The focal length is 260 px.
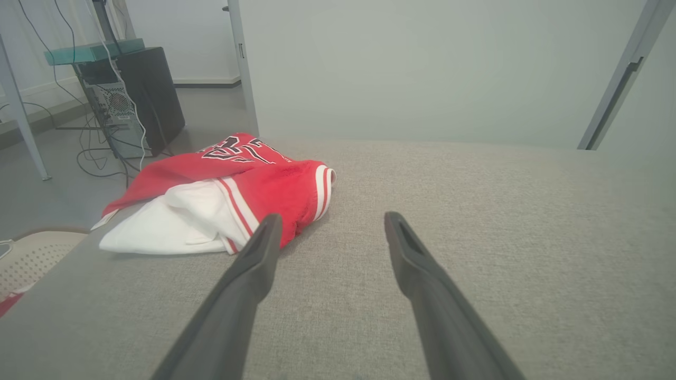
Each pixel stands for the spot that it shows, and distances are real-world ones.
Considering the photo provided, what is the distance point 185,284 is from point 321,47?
23.17 inches

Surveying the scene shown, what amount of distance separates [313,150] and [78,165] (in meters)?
1.592

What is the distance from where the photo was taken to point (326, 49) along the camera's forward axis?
2.056 feet

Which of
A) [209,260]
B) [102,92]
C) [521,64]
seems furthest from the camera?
[102,92]

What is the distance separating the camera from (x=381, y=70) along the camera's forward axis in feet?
2.110

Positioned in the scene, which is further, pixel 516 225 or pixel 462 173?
pixel 462 173

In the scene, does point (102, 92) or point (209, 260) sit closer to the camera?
point (209, 260)

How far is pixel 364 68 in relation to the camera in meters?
0.643

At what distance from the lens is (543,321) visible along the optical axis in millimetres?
181

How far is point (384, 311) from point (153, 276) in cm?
19.7

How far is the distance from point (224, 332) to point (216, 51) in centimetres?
274.1

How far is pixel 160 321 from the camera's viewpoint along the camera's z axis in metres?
0.191

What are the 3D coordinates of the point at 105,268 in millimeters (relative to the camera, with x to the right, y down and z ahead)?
(-212, 78, 233)

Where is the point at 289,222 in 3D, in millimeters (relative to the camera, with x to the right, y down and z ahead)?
(-40, 33, 225)

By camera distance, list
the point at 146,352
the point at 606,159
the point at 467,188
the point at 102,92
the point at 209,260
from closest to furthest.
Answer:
the point at 146,352 < the point at 209,260 < the point at 467,188 < the point at 606,159 < the point at 102,92

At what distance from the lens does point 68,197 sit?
3.576 ft

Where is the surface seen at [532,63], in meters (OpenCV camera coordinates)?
(0.469, -0.289, 0.604)

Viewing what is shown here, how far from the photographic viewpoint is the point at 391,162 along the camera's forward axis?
0.384 m

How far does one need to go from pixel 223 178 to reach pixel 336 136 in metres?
0.493

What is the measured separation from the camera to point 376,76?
65.1cm

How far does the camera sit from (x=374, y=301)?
7.77 inches

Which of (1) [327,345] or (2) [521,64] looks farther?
(2) [521,64]

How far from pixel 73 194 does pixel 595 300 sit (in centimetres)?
164.1
